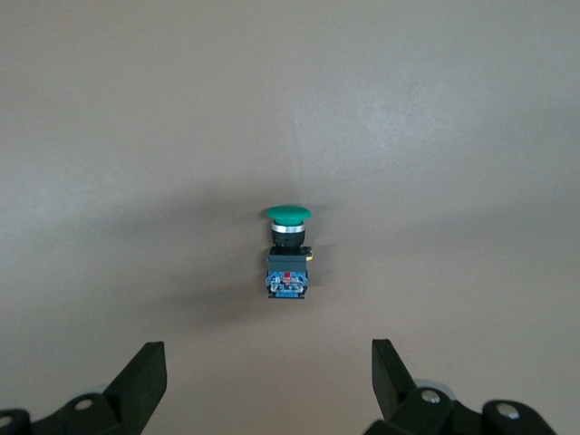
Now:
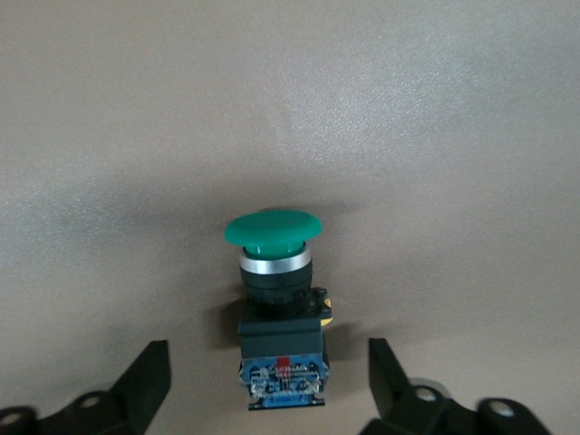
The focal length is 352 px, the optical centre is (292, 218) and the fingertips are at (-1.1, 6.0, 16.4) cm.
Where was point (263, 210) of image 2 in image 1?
[283, 204]
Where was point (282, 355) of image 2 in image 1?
[286, 271]
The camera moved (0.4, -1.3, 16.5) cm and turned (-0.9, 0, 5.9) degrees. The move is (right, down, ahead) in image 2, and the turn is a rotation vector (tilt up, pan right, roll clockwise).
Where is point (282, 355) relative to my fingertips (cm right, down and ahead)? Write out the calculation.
Same point in image 1: (286, 271)
Lens distortion: small
Corrected for the turn = (286, 271) rotated by (0.9, 0, -5.9) degrees = (291, 266)
Shift in y = 266 - 355 = -89 px
Pixels from centre = 266 - 218 = 48 px
Depth = (focal length · move down - pixels from centre · move ahead) / shift = (352 · (-1.3) - 48 · 16.5) / (-89) = (-457.6 - 792) / (-89) = -1249.6 / (-89) = 14.0 cm
Right of the camera = (x - centre x) · depth / focal length = (282 - 292) · 14.0 / 352 = -0.4 cm
Down from the camera = (y - centre y) · depth / focal length = (355 - 218) · 14.0 / 352 = 5.4 cm
Offset = (right, down, depth) - fingertips = (-0.4, 5.4, 14.0) - (-1.1, 6.0, 16.4) = (0.7, -0.6, -2.4) cm
Between the fingers? yes
